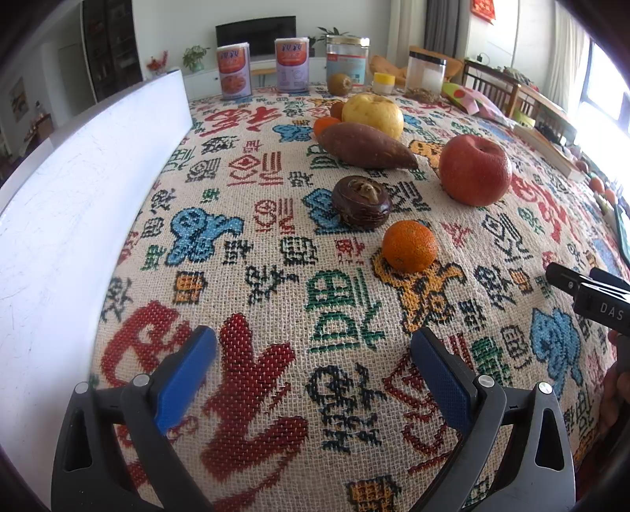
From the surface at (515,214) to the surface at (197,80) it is 2978mm.
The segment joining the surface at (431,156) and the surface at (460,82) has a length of 2451mm.
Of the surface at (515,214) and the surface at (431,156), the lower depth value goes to the surface at (515,214).
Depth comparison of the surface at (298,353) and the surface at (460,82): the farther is the surface at (460,82).
